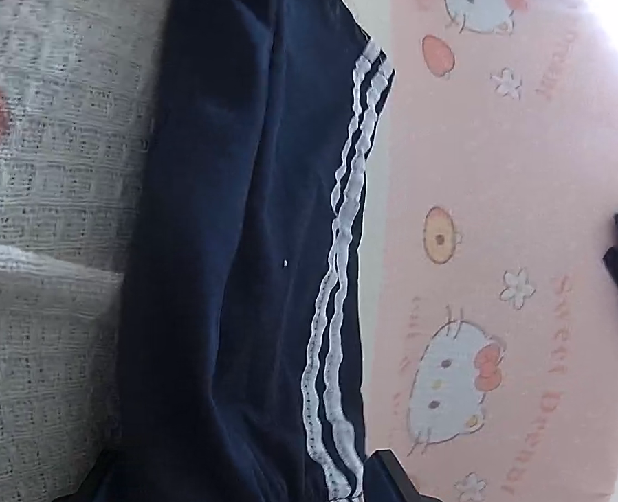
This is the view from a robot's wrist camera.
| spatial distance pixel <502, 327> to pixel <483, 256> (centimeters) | 9.4 |
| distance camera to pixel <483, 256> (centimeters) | 51.1 |
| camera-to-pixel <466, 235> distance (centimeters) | 51.6 |
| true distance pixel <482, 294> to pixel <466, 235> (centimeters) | 7.7 |
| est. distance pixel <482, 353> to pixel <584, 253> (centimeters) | 19.8 |
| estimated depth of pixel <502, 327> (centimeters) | 51.0 |
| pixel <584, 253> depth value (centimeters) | 47.9 |
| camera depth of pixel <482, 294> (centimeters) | 51.4 |
